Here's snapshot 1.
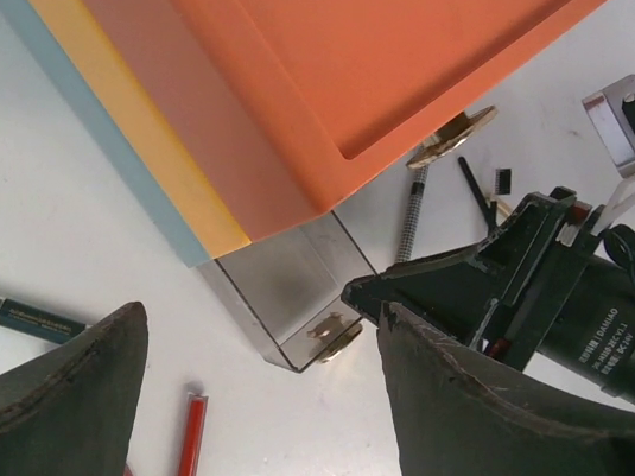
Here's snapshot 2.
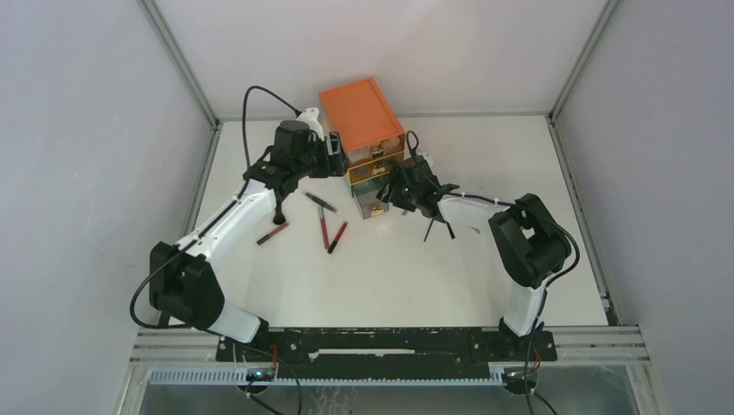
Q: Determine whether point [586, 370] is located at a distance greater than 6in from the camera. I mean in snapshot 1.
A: Yes
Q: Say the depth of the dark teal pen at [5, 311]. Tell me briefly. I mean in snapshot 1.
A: The camera is 10.9in from the dark teal pen at [5, 311].
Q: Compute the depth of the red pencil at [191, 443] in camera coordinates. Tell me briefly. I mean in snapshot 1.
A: Estimated at 12.5in.
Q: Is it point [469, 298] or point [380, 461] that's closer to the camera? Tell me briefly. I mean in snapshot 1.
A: It looks like point [469, 298] is nearer.
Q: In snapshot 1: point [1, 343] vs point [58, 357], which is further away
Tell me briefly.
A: I think point [1, 343].
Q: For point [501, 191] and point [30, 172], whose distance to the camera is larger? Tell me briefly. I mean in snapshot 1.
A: Farther: point [501, 191]
